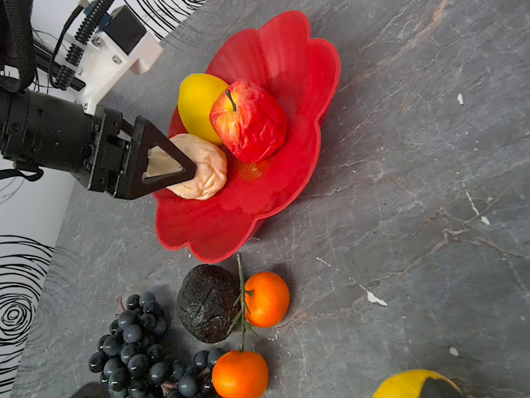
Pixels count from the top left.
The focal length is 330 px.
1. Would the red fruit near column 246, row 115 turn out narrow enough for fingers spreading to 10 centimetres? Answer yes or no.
Yes.
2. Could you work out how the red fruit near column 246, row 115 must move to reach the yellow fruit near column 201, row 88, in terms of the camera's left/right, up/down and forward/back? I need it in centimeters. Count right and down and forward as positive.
(-5.3, -4.2, +5.8)
